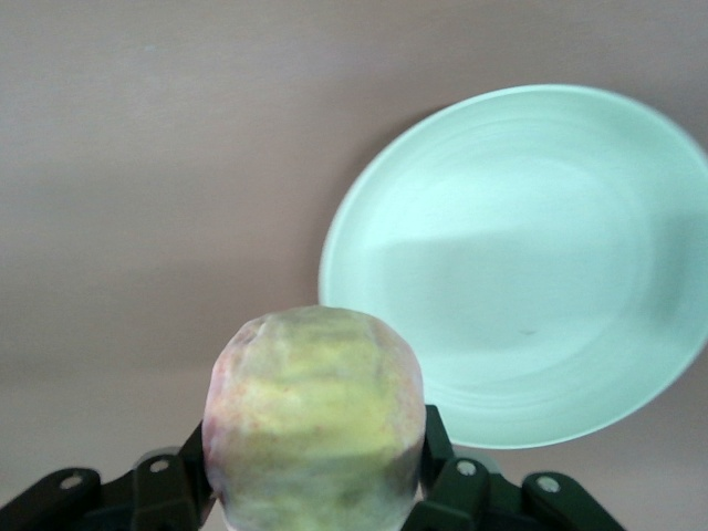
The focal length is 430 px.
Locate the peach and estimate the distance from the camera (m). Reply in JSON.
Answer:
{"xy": [315, 433], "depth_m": 0.108}

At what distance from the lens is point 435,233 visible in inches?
10.18

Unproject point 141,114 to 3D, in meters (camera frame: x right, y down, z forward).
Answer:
(-0.126, -0.089, 0.248)

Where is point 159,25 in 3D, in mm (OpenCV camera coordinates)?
(-107, -131, 231)

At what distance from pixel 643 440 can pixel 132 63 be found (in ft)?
1.35

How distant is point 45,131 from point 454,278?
0.26m

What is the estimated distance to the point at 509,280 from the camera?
0.876ft

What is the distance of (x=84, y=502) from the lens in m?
0.10

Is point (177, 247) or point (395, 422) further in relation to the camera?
point (177, 247)

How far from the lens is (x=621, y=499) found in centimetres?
32.2

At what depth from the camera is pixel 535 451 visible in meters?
0.31

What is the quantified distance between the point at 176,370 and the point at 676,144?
339 millimetres

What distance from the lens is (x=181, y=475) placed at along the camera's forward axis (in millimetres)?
110

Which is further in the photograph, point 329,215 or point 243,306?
point 243,306

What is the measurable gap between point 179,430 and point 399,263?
22.0 cm

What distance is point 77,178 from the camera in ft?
0.86

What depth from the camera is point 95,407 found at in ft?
1.08

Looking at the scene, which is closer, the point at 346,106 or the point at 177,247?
the point at 346,106
